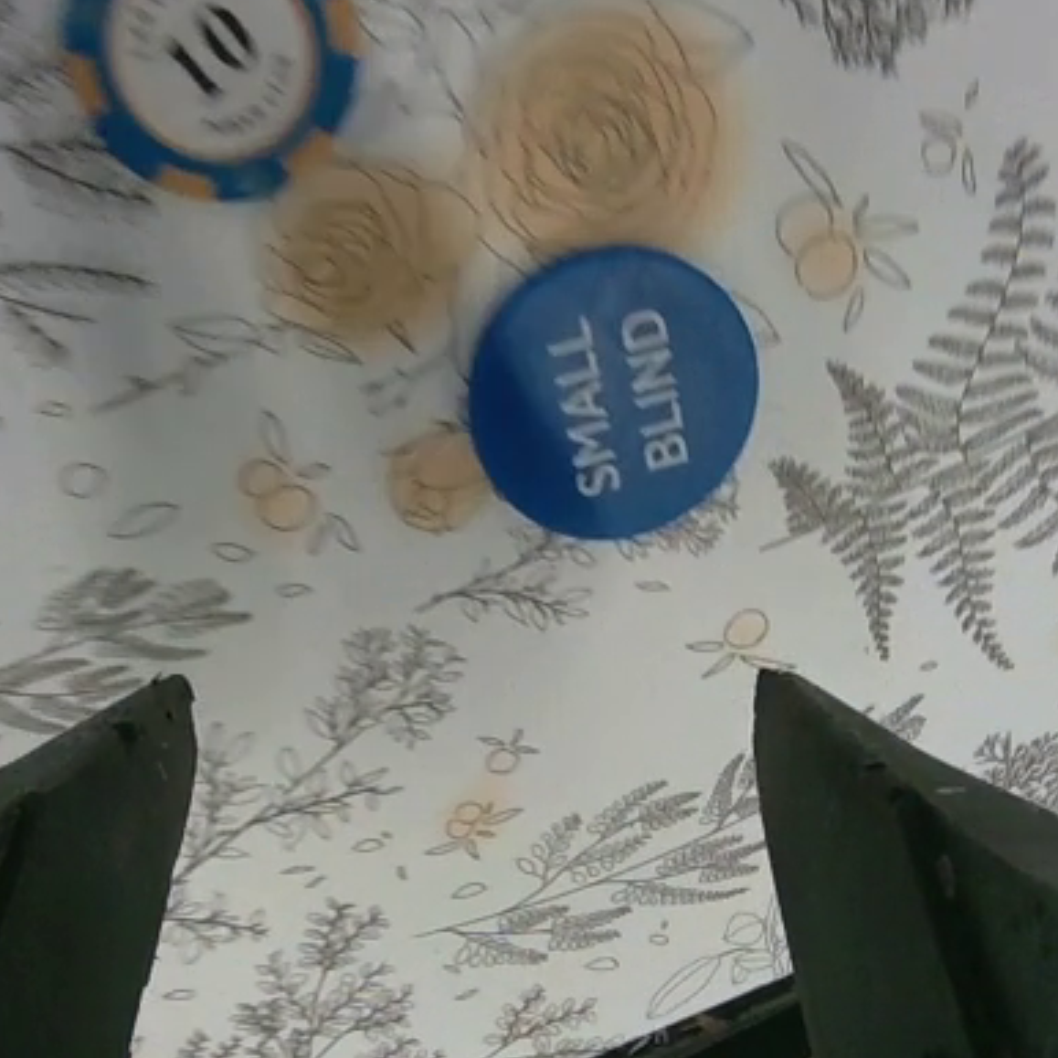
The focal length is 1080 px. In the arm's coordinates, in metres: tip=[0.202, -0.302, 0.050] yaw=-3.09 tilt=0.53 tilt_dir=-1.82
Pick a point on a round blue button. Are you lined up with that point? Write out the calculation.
Round blue button: pixel (618, 374)
Going straight down, the gripper lands at: (432, 595)
Error right in the image ≈ 0.031 m
Error up in the image ≈ 0.038 m
Image right, in the arm's axes = (cos(yaw), sin(yaw)) = (cos(-3.09), sin(-3.09)) = (-0.999, -0.052)
Image up, in the arm's axes = (-sin(yaw), cos(yaw)) = (0.052, -0.999)
Move = error right × image right + error up × image up = 0.031 × (-0.999, -0.052) + 0.038 × (0.052, -0.999) = (-0.029, -0.040) m
Target = tip + move = (0.202, -0.302) + (-0.029, -0.040) = (0.173, -0.342) m
Distance to move = √((-0.029)² + (-0.040)²) = 0.049 m
Lined up (within 0.02 m)? 0.049 ≥ 0.02, so no
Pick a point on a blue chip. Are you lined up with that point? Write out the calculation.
Blue chip: pixel (209, 31)
Going straight down, the gripper lands at: (432, 595)
Error right in the image ≈ -0.029 m
Error up in the image ≈ 0.089 m
Image right, in the arm's axes = (cos(yaw), sin(yaw)) = (cos(-3.09), sin(-3.09)) = (-0.999, -0.052)
Image up, in the arm's axes = (-sin(yaw), cos(yaw)) = (0.052, -0.999)
Move = error right × image right + error up × image up = -0.029 × (-0.999, -0.052) + 0.089 × (0.052, -0.999) = (0.034, -0.087) m
Target = tip + move = (0.202, -0.302) + (0.034, -0.087) = (0.236, -0.389) m
Distance to move = √(0.034² + (-0.087)²) = 0.093 m
Lined up (within 0.02 m)? 0.093 ≥ 0.02, so no
